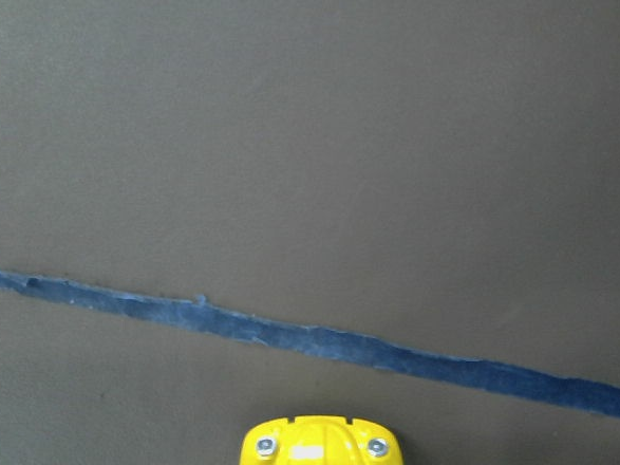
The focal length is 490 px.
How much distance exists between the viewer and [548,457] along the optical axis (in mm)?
156

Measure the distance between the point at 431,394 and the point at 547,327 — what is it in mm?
43

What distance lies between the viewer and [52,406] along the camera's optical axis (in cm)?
15.6

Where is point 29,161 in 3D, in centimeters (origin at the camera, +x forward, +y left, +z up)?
(15.7, 9.0, 2.3)

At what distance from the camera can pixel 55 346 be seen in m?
0.156

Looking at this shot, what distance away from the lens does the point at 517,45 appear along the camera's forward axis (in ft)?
0.518

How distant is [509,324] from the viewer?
0.514 ft

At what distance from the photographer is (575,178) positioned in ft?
0.516

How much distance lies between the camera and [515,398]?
0.513 feet

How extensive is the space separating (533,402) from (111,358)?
0.135 m

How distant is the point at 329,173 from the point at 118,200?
6.8 centimetres

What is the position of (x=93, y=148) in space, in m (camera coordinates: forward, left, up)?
(0.157, 0.070, 0.027)

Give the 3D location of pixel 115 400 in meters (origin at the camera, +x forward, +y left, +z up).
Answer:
(0.156, 0.062, -0.053)

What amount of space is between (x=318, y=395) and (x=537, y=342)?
71mm

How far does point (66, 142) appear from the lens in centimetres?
15.7

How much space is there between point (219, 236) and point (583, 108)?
124 mm

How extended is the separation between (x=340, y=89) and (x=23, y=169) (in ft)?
0.345

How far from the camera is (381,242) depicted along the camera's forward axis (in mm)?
157
